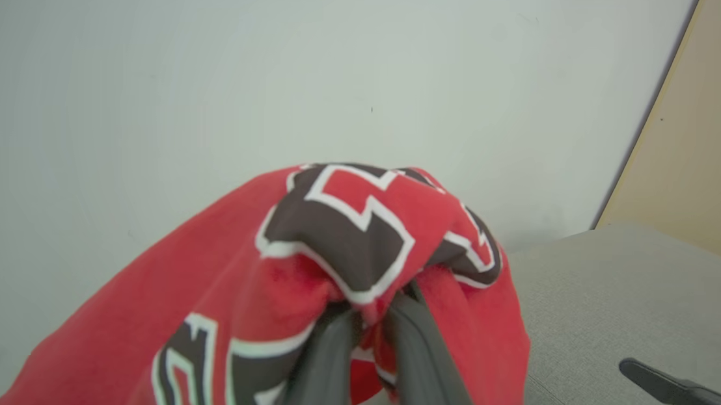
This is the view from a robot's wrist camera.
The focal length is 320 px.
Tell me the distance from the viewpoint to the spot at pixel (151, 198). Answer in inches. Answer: 19.1 in
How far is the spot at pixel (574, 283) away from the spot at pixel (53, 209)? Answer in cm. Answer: 85.6 cm
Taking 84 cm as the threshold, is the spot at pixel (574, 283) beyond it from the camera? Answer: no
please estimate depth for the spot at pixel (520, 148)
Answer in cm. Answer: 94.8 cm
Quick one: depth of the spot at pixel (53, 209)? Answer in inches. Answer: 16.6 in
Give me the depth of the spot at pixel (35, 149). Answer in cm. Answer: 39.3 cm
